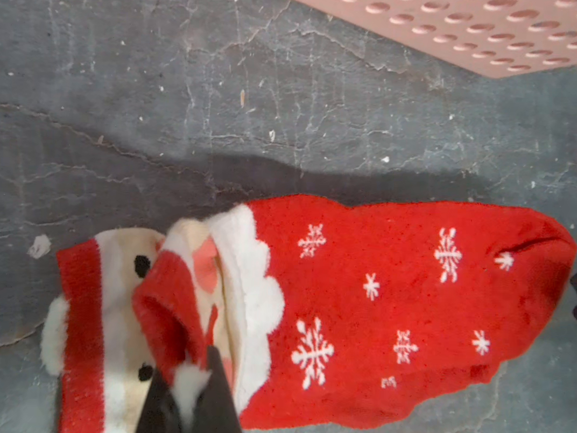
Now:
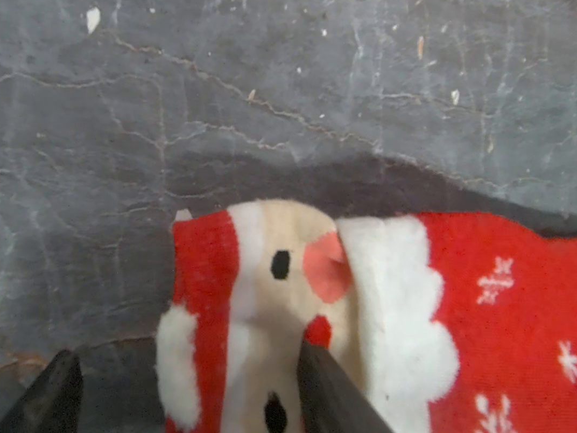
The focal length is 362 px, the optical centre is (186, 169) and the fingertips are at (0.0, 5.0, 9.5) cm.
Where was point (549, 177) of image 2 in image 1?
[350, 194]
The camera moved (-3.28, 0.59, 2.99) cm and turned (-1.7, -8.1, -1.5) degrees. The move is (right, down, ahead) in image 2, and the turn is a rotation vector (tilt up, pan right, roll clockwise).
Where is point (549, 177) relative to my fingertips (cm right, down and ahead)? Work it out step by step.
In image 1: (350, 194)
Lens distortion: small
Without the rotation = (350, 194) rotated by (1.7, 8.1, 1.5) degrees = (415, 190)
Disparity in x = 415 − 549 = -134 px
Pixels from centre = 415 − 186 = 229 px
Depth = (focal length × move right − pixels from centre × move ahead) / disparity = (362 × (-3.28) − 229 × 2.99) / (-134) = (-1187.36 − 684.71) / (-134) = -1872.07 / (-134) = 14.0 cm
Right of the camera = (x − centre x) × depth / focal length = (549 − 186) × 14.0 / 362 = 14.0 cm
Down from the camera = (y − centre y) × depth / focal length = (177 − 169) × 14.0 / 362 = 0.3 cm
Offset = (right, down, depth) − fingertips = (14.0, 0.3, 14.0) − (0.0, 5.0, 9.5) = (14.0, -4.7, 4.5) cm
Between the fingers? no
